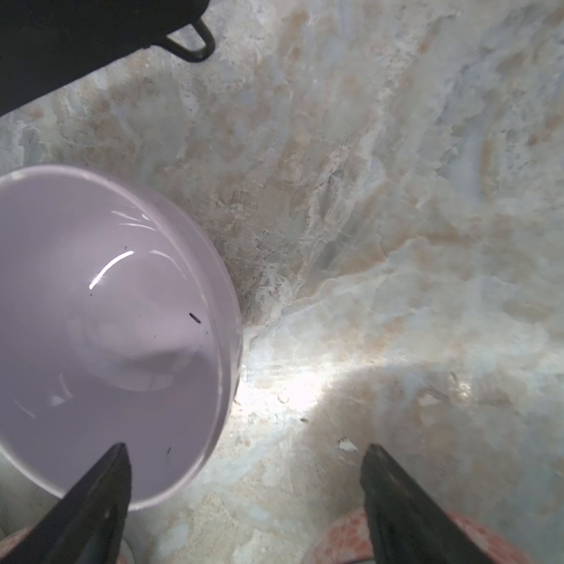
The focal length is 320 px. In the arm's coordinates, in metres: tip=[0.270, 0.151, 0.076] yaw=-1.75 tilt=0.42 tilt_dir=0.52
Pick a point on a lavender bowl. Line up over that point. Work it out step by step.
Lavender bowl: at (95, 316)
Going straight down, the gripper lands at: (288, 370)
Gap right in the image: about -0.105 m
Gap up in the image: about 0.021 m
Image right, in the arm's axes = (cos(yaw), sin(yaw)) = (cos(-1.75), sin(-1.75)) = (-0.178, -0.984)
Image up, in the arm's axes = (-sin(yaw), cos(yaw)) = (0.984, -0.178)
Move = gap right * image right + gap up * image up = -0.105 * (-0.178, -0.984) + 0.021 * (0.984, -0.178) = (0.039, 0.100) m
Goal = tip + move = (0.270, 0.151) + (0.039, 0.100) = (0.309, 0.251) m
Distance to move = sqrt(0.039^2 + 0.100^2) = 0.107 m
Lined up to begin with (within 0.02 m)? 0.107 >= 0.02, so no
